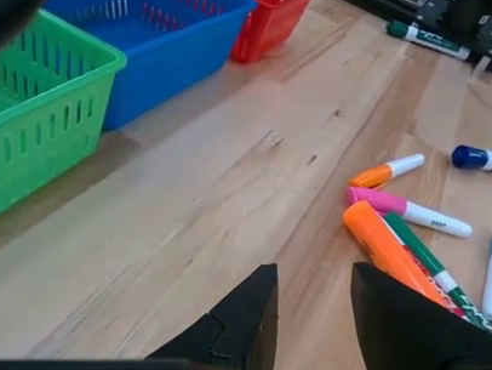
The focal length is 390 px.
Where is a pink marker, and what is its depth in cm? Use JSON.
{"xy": [385, 203], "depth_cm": 24.4}
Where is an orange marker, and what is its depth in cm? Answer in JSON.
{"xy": [392, 259], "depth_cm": 20.7}
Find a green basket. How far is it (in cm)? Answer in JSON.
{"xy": [9, 130], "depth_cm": 13.9}
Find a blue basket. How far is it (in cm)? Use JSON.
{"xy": [136, 24], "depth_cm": 31.8}
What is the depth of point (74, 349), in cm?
14.2
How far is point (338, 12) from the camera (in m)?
0.522
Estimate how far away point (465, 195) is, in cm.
29.8
